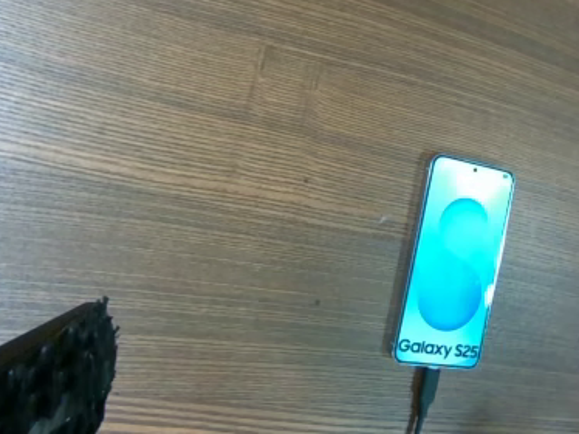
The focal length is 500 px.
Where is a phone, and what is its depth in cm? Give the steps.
Position in the image: (469, 186)
Opposite edges: (435, 365), (475, 163)
Span in pixels = sqrt((475 - 435)^2 + (365 - 163)^2) = 206 px
Physical span ≈ 14.4 cm
Depth = focal length * physical span / span in pixels = 500 * 14.4 / 206 = 35.0 cm
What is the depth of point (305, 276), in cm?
32.5
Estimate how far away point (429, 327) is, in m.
0.348
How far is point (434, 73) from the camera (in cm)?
35.7
